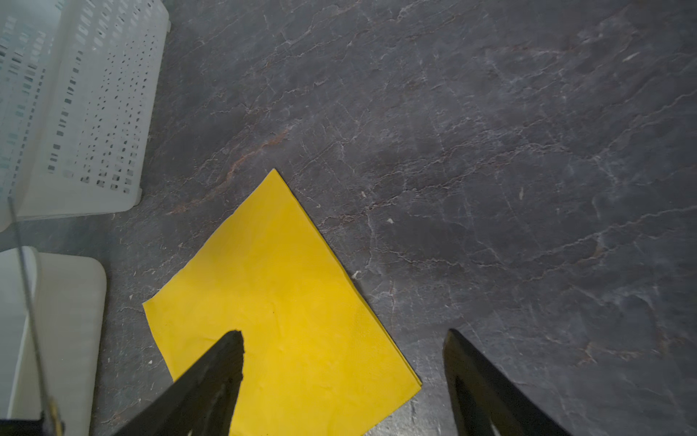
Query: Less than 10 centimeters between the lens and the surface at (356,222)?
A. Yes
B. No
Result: B
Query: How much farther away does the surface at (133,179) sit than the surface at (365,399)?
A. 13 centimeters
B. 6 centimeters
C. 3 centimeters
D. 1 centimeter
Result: A
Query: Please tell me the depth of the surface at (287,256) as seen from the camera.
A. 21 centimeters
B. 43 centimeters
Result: A
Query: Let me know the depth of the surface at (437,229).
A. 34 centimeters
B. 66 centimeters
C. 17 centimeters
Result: C
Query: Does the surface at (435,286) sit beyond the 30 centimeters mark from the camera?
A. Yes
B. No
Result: B
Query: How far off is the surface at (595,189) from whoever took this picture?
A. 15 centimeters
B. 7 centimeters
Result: A
